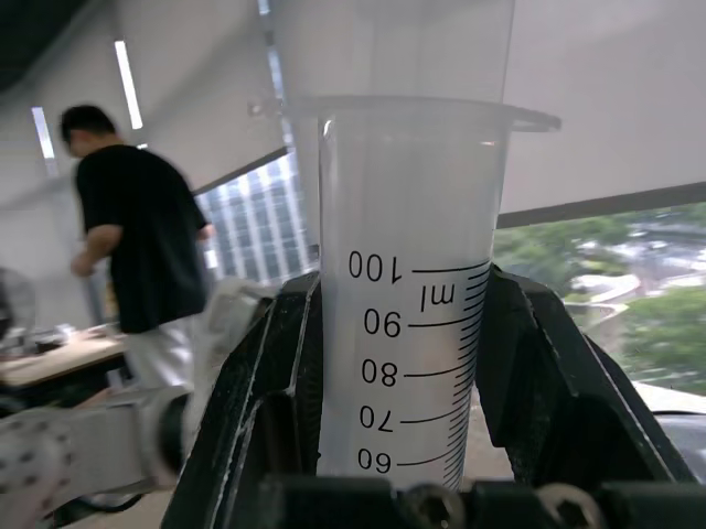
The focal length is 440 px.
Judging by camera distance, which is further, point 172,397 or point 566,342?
point 172,397

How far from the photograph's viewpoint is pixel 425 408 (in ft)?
0.277

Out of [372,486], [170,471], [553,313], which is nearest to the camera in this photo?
[372,486]

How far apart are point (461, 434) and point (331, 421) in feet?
0.095

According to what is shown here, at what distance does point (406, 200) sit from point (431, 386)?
3.6 cm

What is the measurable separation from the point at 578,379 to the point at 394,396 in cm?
3.4

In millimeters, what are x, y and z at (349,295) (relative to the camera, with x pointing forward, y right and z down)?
(81, 0, 6)

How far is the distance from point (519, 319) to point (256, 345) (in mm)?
43

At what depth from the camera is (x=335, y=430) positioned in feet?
0.298

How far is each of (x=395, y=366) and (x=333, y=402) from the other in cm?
1.7

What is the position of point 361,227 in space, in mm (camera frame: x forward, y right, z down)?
(77, 2, -7)

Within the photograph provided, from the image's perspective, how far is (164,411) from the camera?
0.275 meters

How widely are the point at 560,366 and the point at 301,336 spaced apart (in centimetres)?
3.9

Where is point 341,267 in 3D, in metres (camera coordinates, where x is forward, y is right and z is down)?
(0.082, -0.001, 0.000)

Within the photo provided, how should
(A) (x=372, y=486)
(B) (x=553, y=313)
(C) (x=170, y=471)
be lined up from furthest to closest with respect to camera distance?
1. (C) (x=170, y=471)
2. (B) (x=553, y=313)
3. (A) (x=372, y=486)

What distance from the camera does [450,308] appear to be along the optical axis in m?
0.079

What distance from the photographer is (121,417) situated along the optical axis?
0.900ft

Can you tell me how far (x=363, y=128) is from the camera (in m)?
0.074

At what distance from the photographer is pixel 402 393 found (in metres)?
0.083

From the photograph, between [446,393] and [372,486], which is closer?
[372,486]

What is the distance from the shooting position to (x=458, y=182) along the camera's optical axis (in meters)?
0.075

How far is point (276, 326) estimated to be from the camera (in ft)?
0.241

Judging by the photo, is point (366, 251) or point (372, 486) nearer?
point (372, 486)
